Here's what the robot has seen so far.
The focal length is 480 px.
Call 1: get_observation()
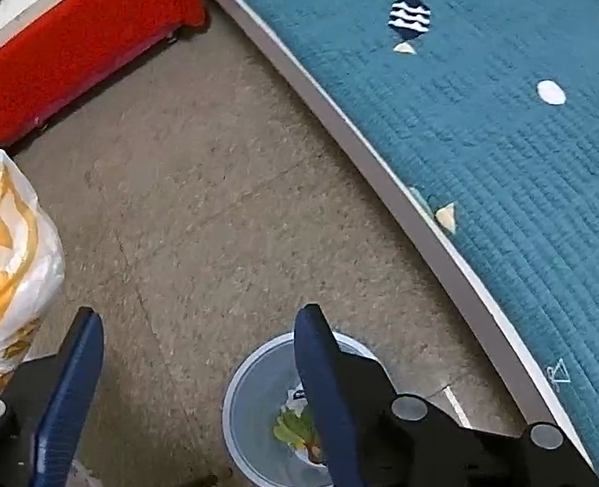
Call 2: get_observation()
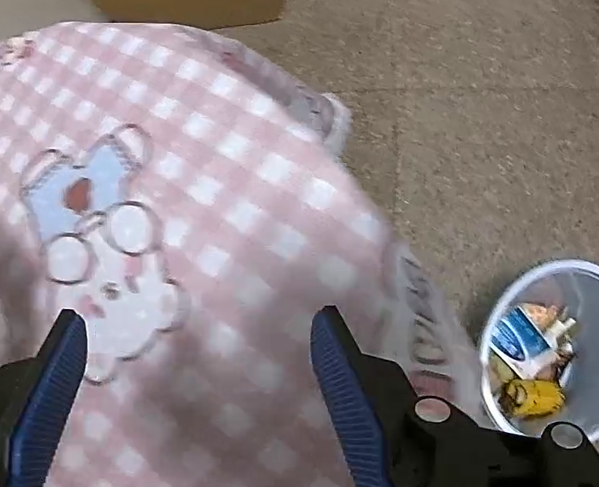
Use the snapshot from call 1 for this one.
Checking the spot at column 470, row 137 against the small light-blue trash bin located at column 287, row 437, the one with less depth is the spot at column 470, row 137.
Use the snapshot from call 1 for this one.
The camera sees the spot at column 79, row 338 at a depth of 10.0 cm.
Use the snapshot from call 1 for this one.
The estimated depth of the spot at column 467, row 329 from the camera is 89.3 cm.
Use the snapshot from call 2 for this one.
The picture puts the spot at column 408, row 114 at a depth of 95.4 cm.
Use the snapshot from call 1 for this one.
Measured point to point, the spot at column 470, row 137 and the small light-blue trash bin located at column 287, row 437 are 59.0 cm apart.
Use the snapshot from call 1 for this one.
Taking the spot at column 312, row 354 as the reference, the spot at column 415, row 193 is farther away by 47.1 cm.
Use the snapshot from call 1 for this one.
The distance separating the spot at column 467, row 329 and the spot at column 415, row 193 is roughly 43.0 cm.
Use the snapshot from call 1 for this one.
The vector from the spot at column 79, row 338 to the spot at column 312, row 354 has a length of 5.3 cm.
